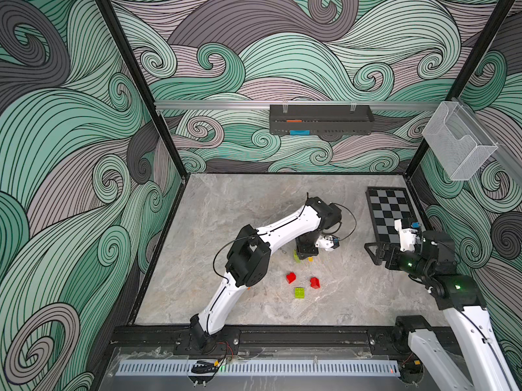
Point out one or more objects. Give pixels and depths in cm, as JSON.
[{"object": "red brick", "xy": [315, 283], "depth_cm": 84.2}, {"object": "checkerboard mat", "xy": [387, 205], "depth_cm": 106.0}]
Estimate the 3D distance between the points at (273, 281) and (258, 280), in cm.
31.8
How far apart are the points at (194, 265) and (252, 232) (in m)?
0.486
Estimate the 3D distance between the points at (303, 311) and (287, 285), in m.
0.103
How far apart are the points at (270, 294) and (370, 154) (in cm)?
81.1
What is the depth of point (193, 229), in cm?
102.7
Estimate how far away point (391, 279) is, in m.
0.885
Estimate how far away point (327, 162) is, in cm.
123.2
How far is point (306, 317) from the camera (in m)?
0.800
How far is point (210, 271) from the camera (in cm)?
90.1
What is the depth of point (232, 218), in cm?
106.0
